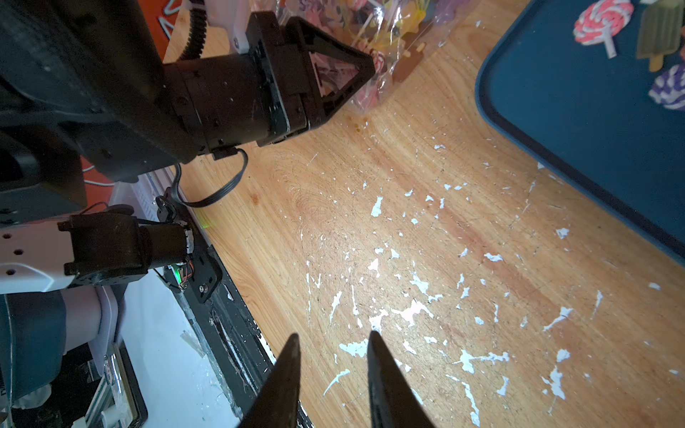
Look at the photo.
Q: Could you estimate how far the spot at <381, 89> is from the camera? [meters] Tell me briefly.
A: Along the camera's viewing axis, the spot at <381, 89> is 0.233 m out.
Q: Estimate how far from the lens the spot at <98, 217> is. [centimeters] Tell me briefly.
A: In camera coordinates, the spot at <98, 217> has a depth of 29.8 cm.
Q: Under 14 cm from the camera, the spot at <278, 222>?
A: no
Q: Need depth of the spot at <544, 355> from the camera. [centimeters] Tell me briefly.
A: The camera is separated from the spot at <544, 355> by 17.3 cm.
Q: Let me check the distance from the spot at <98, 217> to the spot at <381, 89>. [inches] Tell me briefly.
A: Measured point to point, the spot at <98, 217> and the spot at <381, 89> are 14.4 in apart.
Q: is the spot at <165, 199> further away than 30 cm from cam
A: yes
